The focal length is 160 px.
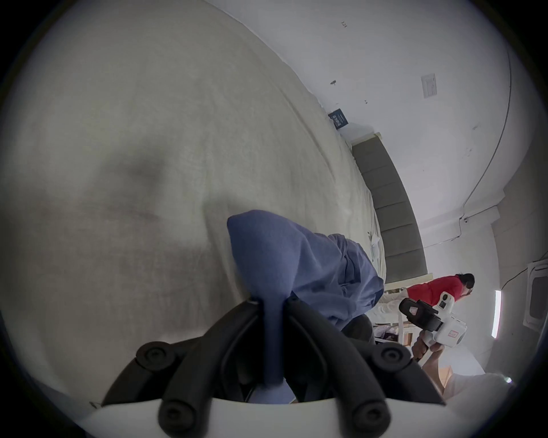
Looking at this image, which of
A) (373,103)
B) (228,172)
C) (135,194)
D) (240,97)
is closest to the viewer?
(135,194)

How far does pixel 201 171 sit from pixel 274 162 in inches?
4.48

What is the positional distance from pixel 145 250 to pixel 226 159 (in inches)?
4.24

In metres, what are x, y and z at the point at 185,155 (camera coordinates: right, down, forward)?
(-0.072, -0.052, 0.112)

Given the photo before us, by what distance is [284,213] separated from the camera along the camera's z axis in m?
0.200

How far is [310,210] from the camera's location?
0.257m

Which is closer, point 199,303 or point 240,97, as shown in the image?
point 199,303

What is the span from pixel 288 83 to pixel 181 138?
1.785 feet

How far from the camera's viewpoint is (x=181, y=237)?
100mm

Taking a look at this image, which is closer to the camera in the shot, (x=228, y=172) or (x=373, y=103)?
(x=228, y=172)

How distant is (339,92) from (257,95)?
105.1cm

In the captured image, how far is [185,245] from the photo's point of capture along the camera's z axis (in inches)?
3.96

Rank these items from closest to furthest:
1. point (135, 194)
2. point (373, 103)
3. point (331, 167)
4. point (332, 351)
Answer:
point (332, 351) → point (135, 194) → point (331, 167) → point (373, 103)

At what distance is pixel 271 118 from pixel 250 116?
6.2 centimetres

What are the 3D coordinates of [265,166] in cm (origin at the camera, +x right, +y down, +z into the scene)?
(-1.1, -6.6, 19.3)

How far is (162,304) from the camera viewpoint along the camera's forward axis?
0.253 feet

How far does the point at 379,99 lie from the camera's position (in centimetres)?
82.6

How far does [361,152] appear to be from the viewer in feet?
3.647

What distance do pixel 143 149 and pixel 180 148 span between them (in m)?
0.031

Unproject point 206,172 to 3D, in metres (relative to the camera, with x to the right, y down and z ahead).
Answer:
(-0.057, -0.039, 0.125)

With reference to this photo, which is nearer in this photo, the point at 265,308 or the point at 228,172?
the point at 265,308

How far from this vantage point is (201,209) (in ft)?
0.383

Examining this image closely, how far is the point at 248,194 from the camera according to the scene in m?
0.160
